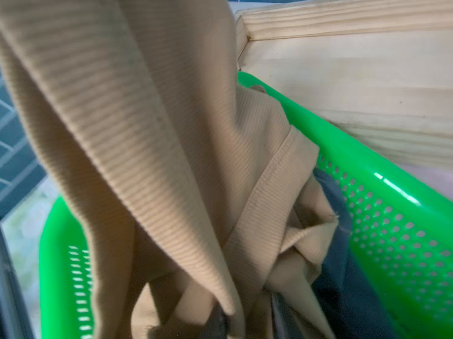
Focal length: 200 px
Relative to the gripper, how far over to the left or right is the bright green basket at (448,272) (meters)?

0.125 m right

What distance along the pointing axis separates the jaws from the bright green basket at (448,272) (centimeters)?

2.9 cm

